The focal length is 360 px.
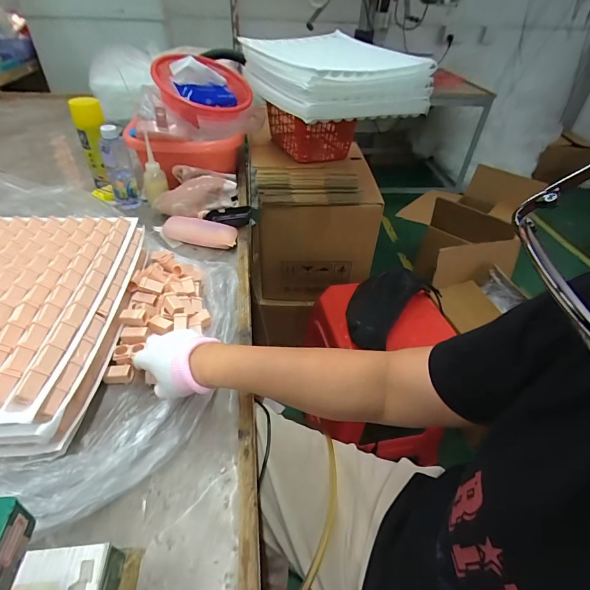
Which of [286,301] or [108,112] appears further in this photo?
[108,112]

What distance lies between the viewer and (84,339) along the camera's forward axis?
1.478ft

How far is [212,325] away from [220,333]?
0.064 ft

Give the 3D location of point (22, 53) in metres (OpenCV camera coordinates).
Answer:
(-1.398, -1.237, 1.836)

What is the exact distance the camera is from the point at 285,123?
3.145ft

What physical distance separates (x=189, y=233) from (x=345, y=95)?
411mm

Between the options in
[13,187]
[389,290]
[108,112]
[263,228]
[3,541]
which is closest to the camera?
[3,541]

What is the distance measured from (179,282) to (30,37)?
2.14m

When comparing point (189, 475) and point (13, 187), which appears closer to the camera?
point (189, 475)

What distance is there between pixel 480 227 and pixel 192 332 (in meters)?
1.26

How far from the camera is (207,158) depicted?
0.84 meters

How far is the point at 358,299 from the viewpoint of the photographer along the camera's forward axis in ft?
2.74

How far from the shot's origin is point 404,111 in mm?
779

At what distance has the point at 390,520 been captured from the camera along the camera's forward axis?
0.43 metres

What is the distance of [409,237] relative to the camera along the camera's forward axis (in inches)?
75.52

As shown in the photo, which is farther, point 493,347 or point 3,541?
point 493,347

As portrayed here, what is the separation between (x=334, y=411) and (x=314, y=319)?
1.858 feet

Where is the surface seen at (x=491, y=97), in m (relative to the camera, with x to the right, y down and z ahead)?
(1.019, -1.026, 1.863)

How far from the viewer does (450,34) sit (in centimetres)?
187.9

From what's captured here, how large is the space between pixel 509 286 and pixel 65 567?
1.24 meters

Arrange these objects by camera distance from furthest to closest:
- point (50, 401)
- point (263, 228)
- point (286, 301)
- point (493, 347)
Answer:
point (286, 301) > point (263, 228) > point (50, 401) > point (493, 347)

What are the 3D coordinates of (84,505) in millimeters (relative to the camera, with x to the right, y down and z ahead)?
(-217, 216, 369)

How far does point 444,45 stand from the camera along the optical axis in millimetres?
1905
